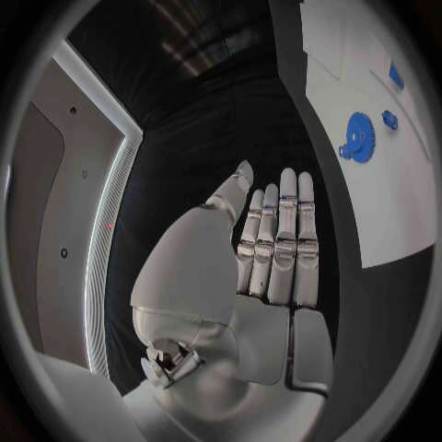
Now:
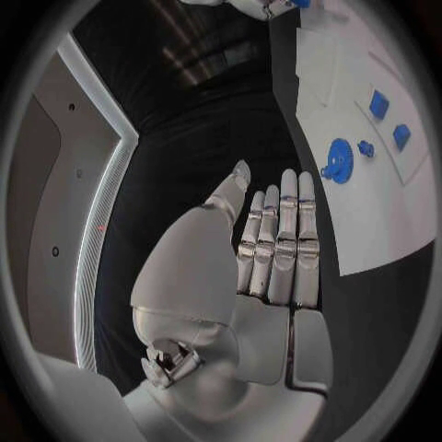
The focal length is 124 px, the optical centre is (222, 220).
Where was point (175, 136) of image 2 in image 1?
[179, 129]
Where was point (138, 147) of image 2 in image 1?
[143, 143]
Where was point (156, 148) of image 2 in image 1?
[160, 143]
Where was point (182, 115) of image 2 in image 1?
[186, 108]
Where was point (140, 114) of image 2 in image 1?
[143, 111]
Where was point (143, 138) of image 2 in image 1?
[147, 134]
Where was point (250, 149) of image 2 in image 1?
[258, 136]
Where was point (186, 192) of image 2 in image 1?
[193, 185]
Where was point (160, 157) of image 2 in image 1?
[165, 152]
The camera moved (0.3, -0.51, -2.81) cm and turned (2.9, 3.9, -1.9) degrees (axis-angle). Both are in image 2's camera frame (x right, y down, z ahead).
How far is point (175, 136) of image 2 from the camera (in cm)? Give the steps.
Same point in image 1: (179, 129)
Lens distortion: too large to triangulate
Estimated depth ~ 118.3 cm
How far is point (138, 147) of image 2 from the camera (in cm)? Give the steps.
Same point in image 1: (143, 143)
Lens distortion: too large to triangulate
Estimated depth ~ 143.6 cm
